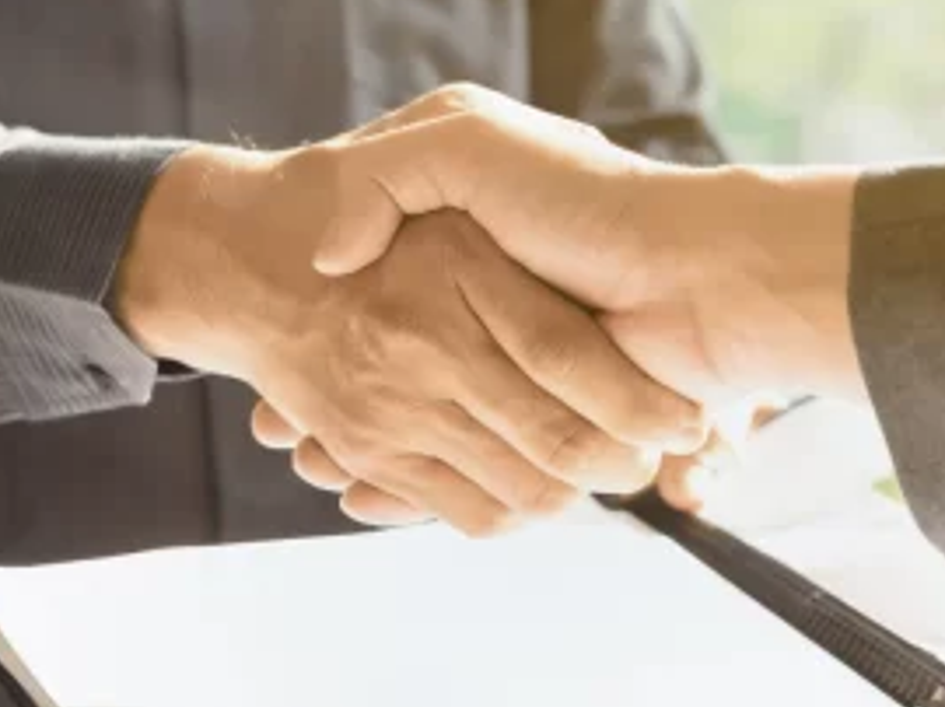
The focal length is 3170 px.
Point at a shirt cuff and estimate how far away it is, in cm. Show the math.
Pixel: (64, 271)
Opposite edges: (57, 414), (68, 138)
Apparent span = sqrt((68 - 57)^2 + (414 - 138)^2) = 276 px
Physical span: about 9.1 cm
Depth = focal length * physical span / apparent span = 3170 * 9.1 / 276 = 104.5 cm
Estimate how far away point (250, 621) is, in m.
0.977
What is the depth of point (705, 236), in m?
1.009
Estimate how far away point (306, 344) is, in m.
1.077
